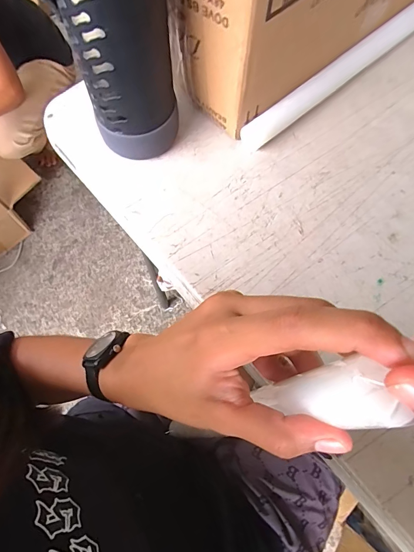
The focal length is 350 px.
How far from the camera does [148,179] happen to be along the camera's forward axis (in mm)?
449

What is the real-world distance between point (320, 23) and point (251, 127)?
0.387ft

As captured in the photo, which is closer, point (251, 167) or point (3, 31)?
point (251, 167)

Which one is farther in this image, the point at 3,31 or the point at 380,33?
the point at 3,31

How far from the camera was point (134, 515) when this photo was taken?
0.287 m

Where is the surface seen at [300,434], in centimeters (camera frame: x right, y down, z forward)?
(4.1, 6.9, 14.6)

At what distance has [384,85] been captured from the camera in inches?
20.45

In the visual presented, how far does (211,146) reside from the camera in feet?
1.540

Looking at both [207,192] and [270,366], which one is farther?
[207,192]

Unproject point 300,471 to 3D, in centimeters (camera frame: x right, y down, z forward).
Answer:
(12.7, 26.8, 45.3)

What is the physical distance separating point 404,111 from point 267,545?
590 mm

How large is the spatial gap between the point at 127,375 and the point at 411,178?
426mm

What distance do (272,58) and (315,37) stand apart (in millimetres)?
67

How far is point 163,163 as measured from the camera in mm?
456

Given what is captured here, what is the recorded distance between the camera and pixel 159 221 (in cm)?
42.5

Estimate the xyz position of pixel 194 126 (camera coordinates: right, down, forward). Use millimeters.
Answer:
(-17, -186, 479)

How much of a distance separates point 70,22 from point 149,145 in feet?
0.447

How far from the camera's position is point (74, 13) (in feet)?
1.017

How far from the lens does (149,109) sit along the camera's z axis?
0.396 metres

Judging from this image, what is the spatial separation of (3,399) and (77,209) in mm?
1119

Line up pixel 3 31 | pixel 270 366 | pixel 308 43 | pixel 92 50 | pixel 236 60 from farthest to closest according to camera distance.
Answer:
pixel 3 31
pixel 308 43
pixel 236 60
pixel 92 50
pixel 270 366

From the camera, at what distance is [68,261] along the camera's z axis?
1201mm

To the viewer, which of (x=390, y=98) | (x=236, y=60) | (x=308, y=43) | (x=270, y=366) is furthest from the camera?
(x=390, y=98)
